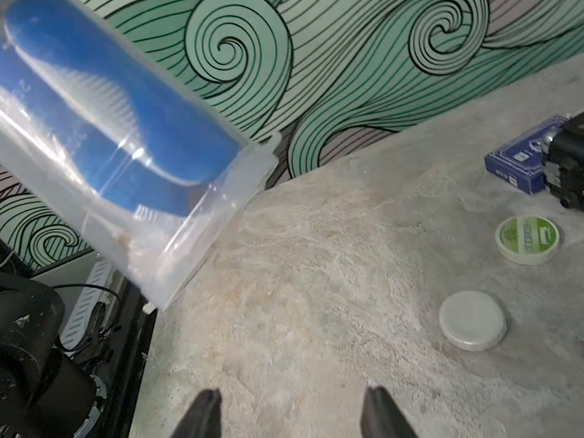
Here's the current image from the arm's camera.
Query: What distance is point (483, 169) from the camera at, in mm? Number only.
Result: 441
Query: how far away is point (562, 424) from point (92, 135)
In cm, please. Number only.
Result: 29.8
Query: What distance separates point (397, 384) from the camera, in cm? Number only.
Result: 30.2
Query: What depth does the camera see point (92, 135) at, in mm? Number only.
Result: 126
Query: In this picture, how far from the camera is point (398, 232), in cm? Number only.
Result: 41.7
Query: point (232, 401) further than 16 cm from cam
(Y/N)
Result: Y
